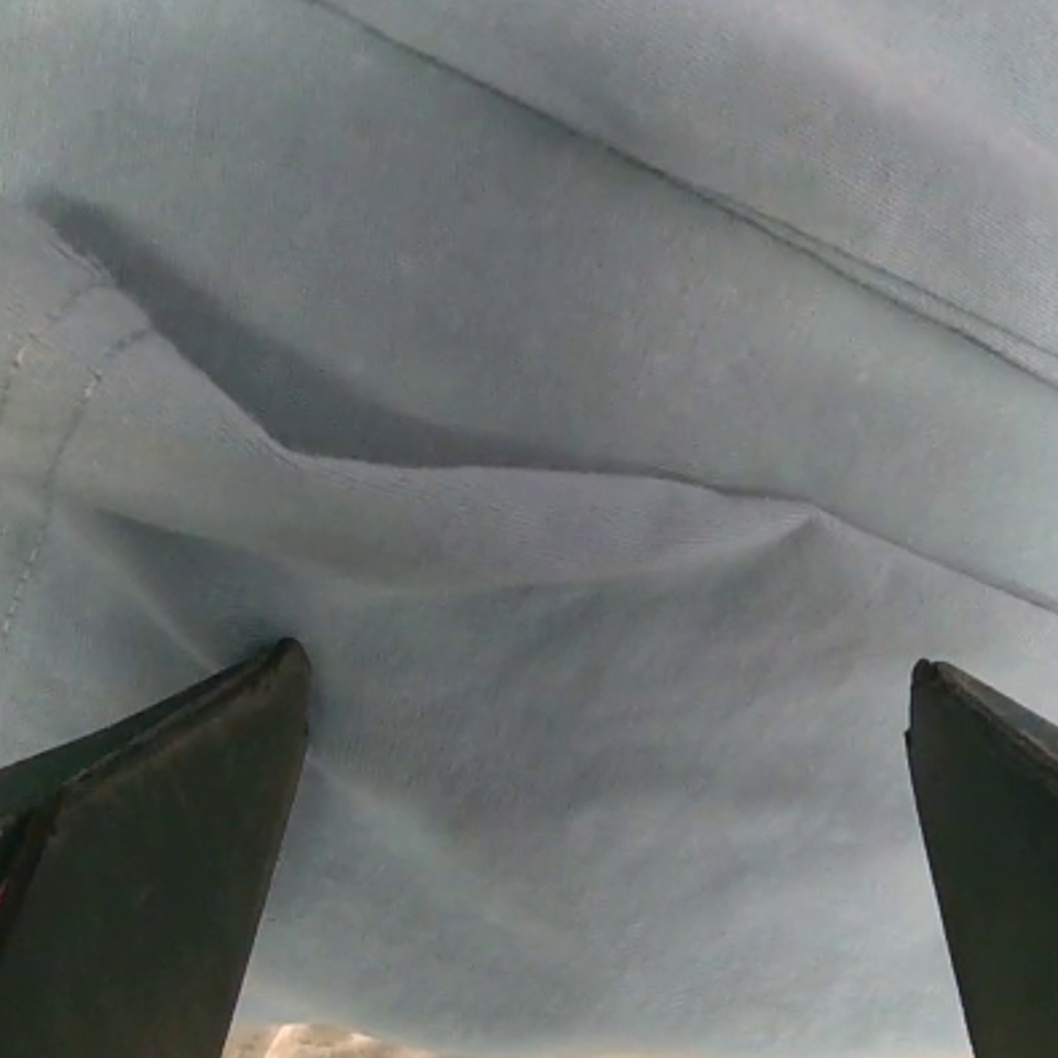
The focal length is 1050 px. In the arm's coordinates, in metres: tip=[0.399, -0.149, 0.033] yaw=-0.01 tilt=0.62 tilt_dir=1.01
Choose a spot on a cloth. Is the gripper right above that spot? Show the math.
Cloth: at (641, 325)
Going straight down, the gripper lands at: (571, 629)
Gap right in the image ~ 0.012 m
Gap up in the image ~ 0.047 m
Image right, in the arm's axes = (cos(yaw), sin(yaw)) = (cos(-0.01), sin(-0.01)) = (1.000, -0.010)
Image up, in the arm's axes = (-sin(yaw), cos(yaw)) = (0.010, 1.000)
Move = gap right * image right + gap up * image up = 0.012 * (1.000, -0.010) + 0.047 * (0.010, 1.000) = (0.012, 0.047) m
Goal = tip + move = (0.399, -0.149) + (0.012, 0.047) = (0.411, -0.102) m
Length of the move = sqrt(0.012**2 + 0.047**2) = 0.049 m
Lined up (within 0.02 m)? 0.049 >= 0.02, so no
